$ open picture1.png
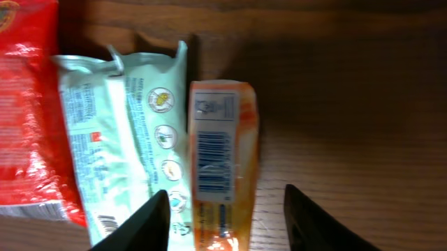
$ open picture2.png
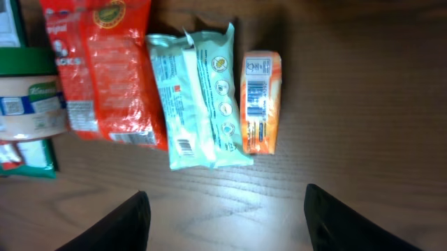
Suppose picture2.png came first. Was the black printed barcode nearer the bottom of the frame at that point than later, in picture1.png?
No.
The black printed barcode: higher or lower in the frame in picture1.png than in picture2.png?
Lower.
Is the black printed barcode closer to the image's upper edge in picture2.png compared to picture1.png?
Yes.
